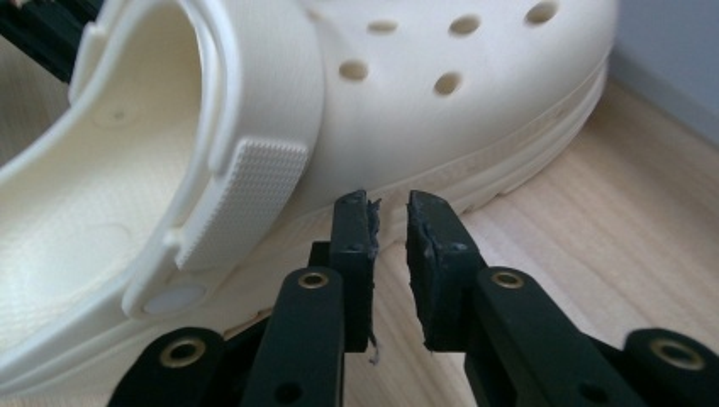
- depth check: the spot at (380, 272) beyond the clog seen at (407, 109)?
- yes
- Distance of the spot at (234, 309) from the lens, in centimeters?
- Around 11.7 cm.
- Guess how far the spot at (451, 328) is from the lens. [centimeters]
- 7.8 cm, roughly.
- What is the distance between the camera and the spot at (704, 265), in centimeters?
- I'd estimate 13.1 cm.
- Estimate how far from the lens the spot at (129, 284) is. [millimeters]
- About 93 mm.
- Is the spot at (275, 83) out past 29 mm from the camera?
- yes
